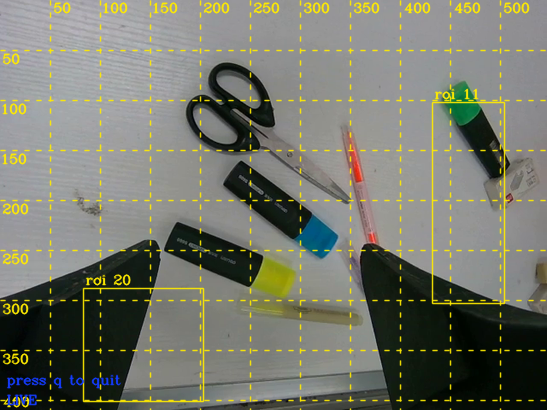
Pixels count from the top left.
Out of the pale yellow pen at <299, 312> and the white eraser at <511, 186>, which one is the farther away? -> The white eraser.
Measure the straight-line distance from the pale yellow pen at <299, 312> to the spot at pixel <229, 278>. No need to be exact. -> 3 inches.
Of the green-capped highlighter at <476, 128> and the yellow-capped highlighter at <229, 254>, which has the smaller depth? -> The yellow-capped highlighter.
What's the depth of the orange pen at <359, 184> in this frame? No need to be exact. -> 12 inches.
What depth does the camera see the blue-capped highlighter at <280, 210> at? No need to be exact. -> 10 inches.
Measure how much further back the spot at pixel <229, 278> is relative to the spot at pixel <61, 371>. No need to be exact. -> 7 inches.
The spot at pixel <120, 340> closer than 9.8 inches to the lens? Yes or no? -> Yes.
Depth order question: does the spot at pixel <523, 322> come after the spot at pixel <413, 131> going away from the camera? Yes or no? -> No.
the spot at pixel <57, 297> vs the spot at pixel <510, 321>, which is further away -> The spot at pixel <57, 297>.
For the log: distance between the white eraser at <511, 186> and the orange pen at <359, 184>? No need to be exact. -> 7 inches.
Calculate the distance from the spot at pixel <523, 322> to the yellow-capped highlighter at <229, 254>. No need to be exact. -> 8 inches.
